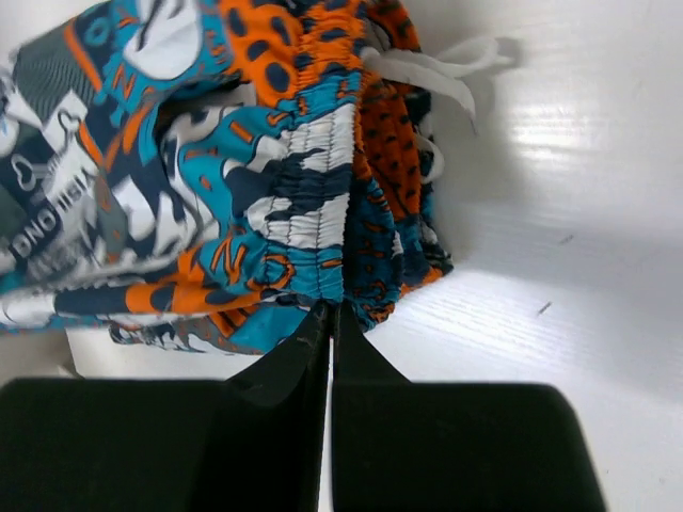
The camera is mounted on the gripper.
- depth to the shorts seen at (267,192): 0.15 metres
